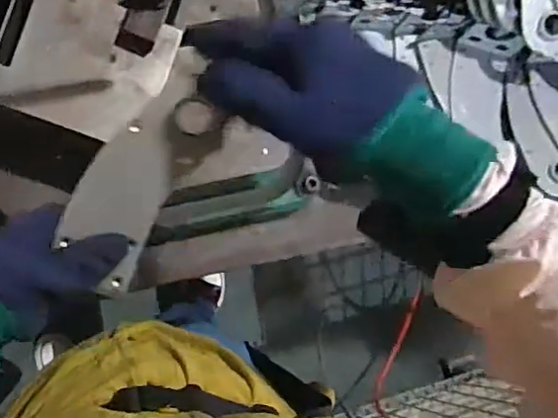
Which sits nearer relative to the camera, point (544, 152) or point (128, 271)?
point (128, 271)

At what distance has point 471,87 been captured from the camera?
0.711 meters

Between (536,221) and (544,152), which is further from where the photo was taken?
(544,152)

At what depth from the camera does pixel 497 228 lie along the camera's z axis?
0.359 meters

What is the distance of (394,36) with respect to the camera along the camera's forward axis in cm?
70.0

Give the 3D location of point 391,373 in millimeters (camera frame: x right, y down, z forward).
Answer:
(249, 392, 1424)

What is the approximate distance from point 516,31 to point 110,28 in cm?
42.1

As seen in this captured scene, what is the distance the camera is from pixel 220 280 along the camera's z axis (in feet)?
4.408

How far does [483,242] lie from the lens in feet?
1.191

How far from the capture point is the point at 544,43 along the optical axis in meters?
0.686

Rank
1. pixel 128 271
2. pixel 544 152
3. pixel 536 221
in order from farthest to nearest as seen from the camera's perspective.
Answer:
pixel 544 152
pixel 128 271
pixel 536 221

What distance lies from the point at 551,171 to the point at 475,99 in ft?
0.353

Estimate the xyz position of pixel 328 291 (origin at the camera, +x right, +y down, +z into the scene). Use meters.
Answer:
(0.111, 0.214, 1.524)

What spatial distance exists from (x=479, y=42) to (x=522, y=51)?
45 millimetres

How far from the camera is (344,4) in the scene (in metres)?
0.678

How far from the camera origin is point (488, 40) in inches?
28.20

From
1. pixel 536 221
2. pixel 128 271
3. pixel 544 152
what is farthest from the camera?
pixel 544 152

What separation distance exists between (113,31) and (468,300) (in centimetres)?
35.2

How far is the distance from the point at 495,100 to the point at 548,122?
58 millimetres

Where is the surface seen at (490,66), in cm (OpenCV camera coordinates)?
(21.5, -14.6, 72.0)

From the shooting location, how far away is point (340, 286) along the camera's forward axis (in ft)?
4.952

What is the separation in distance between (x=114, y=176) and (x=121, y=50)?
0.510 ft
